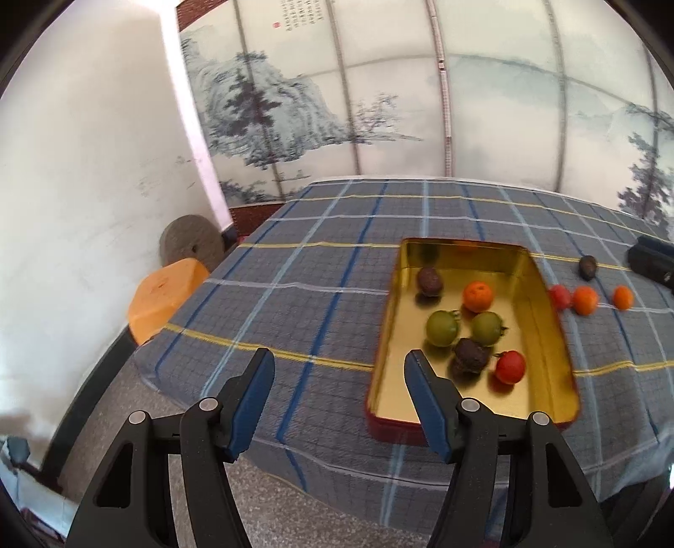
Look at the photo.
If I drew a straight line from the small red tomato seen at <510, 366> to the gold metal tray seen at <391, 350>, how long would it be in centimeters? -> 12.6 centimetres
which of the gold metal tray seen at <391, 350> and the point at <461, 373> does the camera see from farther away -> the gold metal tray seen at <391, 350>
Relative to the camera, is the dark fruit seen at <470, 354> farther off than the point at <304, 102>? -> no
